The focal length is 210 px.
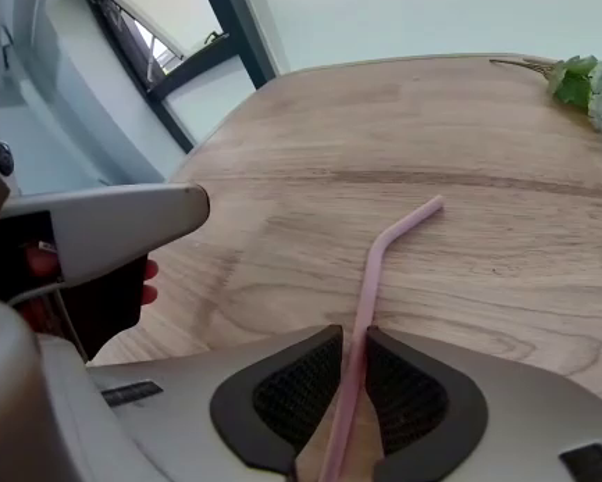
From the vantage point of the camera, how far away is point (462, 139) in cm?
14.0

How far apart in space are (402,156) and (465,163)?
0.06 metres

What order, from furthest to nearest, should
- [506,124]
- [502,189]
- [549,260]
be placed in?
[506,124], [502,189], [549,260]

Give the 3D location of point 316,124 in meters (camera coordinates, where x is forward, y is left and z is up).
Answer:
(0.247, -0.014, 0.149)

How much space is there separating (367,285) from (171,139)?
172.4 cm

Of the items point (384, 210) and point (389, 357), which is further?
point (384, 210)

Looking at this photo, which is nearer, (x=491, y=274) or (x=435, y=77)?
(x=491, y=274)

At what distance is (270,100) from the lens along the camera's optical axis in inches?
14.89

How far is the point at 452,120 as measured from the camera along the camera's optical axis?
15.8 centimetres

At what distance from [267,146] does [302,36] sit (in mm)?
754

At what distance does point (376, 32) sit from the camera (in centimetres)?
49.8

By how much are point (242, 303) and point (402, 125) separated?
22.2 centimetres

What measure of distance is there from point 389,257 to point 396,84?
288 mm

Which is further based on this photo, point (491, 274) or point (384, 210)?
point (384, 210)

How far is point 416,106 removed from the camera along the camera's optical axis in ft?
0.63

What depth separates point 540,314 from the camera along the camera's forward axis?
0.06 meters

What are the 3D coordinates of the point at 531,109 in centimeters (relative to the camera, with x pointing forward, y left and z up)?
(11.8, -25.4, 15.2)

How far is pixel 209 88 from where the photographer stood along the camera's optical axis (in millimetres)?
944

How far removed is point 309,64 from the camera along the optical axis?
711 mm

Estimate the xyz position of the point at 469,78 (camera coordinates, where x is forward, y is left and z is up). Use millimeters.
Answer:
(189, -234, 243)

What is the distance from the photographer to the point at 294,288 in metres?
0.14

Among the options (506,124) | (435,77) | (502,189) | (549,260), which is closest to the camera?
(549,260)

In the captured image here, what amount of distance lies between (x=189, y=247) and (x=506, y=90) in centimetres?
43.1
